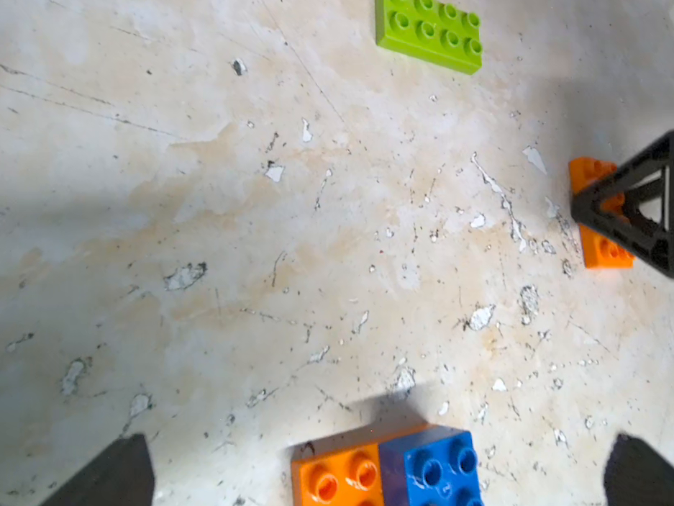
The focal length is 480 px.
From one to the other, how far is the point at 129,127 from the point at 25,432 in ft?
0.321

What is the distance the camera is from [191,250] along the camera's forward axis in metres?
0.189

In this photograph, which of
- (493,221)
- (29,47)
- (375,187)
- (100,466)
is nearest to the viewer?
(100,466)

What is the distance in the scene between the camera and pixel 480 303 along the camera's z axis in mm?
241

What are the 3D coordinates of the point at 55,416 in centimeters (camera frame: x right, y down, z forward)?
(-8.5, 4.6, 16.6)

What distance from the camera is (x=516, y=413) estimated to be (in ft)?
0.784

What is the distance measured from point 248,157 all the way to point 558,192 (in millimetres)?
187

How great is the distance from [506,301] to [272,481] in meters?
0.135

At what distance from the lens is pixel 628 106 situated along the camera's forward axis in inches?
12.88

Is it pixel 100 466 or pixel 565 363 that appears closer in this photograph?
pixel 100 466

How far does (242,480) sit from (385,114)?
6.22 inches

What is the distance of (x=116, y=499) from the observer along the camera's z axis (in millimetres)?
93

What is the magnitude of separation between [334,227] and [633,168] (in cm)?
14.8

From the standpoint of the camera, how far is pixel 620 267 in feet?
0.913

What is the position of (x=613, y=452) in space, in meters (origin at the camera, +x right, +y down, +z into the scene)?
(0.055, 0.037, 0.095)

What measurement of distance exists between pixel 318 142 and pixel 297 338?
8.0 centimetres

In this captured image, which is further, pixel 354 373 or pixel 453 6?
pixel 453 6

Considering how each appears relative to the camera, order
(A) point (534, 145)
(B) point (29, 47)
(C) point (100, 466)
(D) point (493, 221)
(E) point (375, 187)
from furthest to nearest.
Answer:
(A) point (534, 145) → (D) point (493, 221) → (E) point (375, 187) → (B) point (29, 47) → (C) point (100, 466)

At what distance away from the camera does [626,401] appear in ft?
0.895

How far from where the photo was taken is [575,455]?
24.9 centimetres

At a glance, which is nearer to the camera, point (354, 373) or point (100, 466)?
point (100, 466)

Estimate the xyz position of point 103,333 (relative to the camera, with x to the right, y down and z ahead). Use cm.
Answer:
(-7.6, 2.4, 17.4)

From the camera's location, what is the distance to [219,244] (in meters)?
0.193
